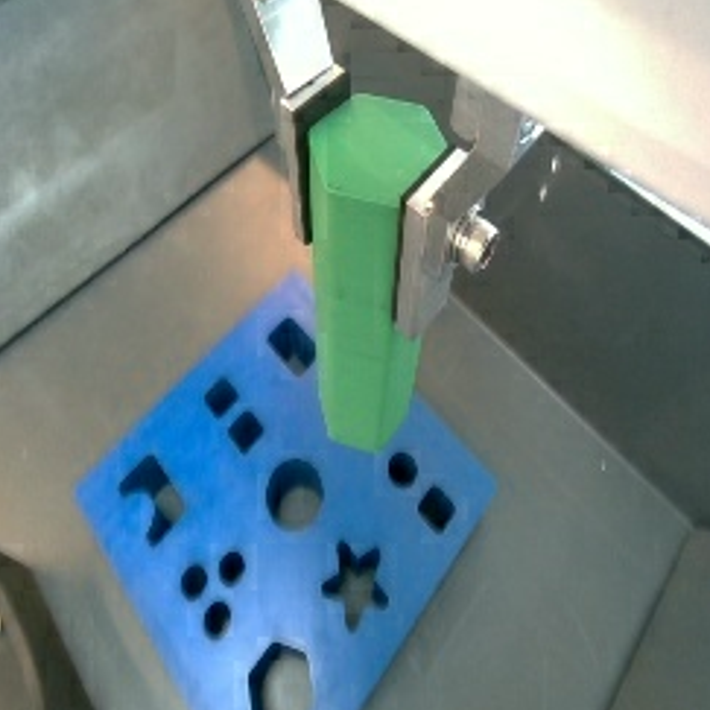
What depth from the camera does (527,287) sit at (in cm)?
41.8

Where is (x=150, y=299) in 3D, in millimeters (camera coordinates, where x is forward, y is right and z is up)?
(473, -215, 44)

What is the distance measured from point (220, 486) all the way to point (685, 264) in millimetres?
351

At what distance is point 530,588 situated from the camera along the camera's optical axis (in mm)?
365

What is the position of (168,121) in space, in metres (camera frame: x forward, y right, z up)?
(0.591, -0.247, 0.232)

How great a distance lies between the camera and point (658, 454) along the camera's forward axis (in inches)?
15.27

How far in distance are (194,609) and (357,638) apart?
11.2 cm

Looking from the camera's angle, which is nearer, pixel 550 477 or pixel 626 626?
pixel 626 626

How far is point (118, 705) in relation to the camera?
32.5 cm

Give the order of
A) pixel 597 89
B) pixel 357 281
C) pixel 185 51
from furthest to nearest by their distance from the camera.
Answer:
1. pixel 185 51
2. pixel 357 281
3. pixel 597 89

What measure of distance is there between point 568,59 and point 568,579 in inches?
14.60

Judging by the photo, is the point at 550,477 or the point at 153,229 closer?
the point at 550,477

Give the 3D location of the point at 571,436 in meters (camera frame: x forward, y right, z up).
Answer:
(0.419, 0.197, -0.056)

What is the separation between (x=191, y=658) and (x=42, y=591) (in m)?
0.16

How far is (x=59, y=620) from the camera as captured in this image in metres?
0.35

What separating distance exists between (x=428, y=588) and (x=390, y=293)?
0.23 meters

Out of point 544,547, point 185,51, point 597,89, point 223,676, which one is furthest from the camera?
point 185,51

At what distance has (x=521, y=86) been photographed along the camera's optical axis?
7.6cm

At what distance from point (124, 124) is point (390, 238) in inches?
23.51

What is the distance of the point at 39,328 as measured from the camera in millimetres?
456

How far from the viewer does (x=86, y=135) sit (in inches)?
22.73

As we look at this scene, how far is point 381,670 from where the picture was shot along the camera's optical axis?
0.967 feet

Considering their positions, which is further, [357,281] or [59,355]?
[59,355]
